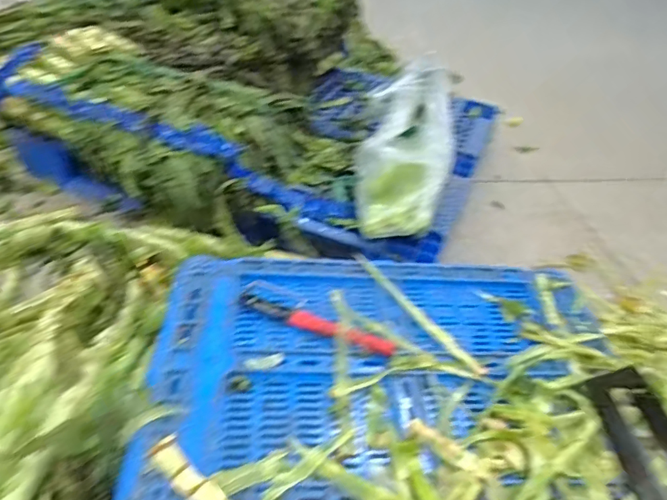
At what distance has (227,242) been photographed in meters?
1.18

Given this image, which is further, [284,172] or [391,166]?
[284,172]

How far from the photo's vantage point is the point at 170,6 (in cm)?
170.9

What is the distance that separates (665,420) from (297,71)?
1.46m

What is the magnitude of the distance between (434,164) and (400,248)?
0.703 feet

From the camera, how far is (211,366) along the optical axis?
59.1 cm

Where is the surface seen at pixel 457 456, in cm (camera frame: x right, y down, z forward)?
(12.9, 21.5, 52.0)

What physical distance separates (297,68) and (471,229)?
29.76 inches

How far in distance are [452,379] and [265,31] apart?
129.1 centimetres

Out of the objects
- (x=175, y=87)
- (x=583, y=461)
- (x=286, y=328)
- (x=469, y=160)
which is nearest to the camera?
(x=583, y=461)

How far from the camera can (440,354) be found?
62.4 centimetres

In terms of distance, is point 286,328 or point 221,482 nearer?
point 221,482

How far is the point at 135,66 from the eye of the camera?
1347mm

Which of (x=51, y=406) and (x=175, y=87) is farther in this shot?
(x=175, y=87)

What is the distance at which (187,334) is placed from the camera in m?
0.61

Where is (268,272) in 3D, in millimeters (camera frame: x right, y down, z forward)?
(-93, 32, 722)

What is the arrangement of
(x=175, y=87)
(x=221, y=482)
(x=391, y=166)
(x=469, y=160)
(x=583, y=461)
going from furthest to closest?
(x=469, y=160), (x=175, y=87), (x=391, y=166), (x=583, y=461), (x=221, y=482)

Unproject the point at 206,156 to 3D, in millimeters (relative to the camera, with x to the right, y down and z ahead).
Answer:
(-287, -210, 1140)

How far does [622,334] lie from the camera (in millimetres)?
1154

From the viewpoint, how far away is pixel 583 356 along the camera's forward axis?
0.64 metres

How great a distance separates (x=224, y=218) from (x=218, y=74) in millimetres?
446

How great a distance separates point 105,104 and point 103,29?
38.0 centimetres

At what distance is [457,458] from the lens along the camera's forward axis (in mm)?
518
